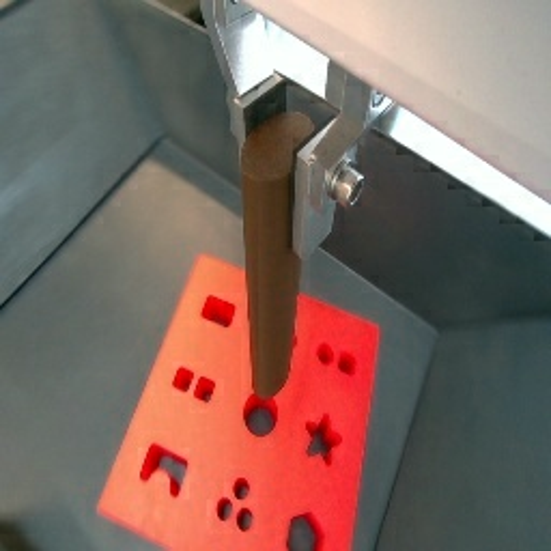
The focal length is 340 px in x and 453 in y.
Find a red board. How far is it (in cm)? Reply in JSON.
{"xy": [190, 472], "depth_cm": 32.3}
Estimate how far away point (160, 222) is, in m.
0.50
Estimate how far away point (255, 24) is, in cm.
12.3
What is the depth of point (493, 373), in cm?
36.6
